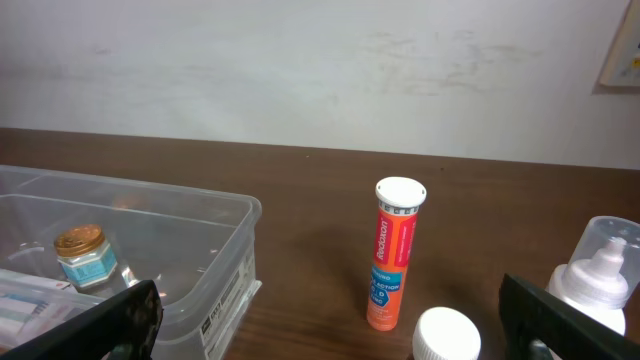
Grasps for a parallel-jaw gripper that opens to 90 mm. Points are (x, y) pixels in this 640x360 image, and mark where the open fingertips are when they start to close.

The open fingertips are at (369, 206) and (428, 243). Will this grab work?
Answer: Yes

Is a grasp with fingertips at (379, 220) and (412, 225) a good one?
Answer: No

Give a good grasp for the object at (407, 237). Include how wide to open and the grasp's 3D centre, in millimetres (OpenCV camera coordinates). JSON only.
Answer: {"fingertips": [[358, 216], [435, 230]], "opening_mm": 56, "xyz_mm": [57, 32, 236]}

